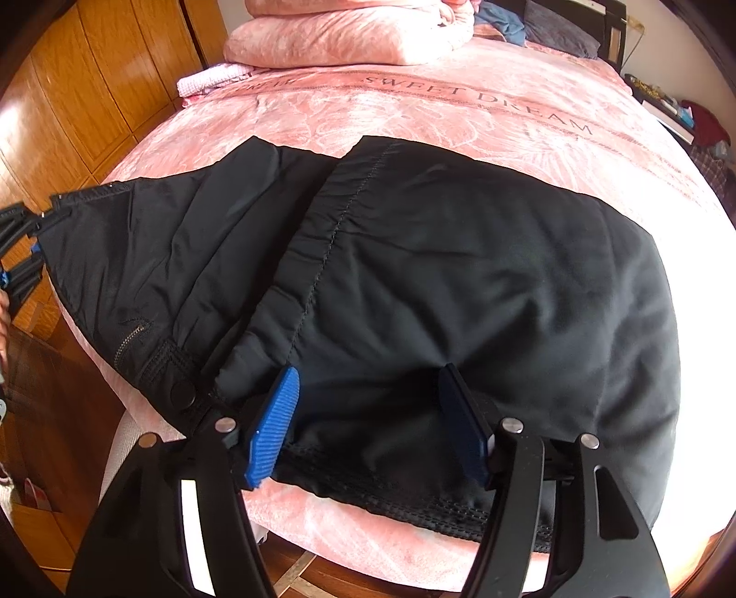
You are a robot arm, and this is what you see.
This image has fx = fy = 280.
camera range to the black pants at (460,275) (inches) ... 4.9
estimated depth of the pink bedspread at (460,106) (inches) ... 12.7
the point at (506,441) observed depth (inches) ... 2.7
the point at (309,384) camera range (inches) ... 4.7
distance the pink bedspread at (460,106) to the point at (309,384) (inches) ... 16.1
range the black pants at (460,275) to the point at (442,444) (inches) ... 3.0
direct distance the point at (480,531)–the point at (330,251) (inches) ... 5.8
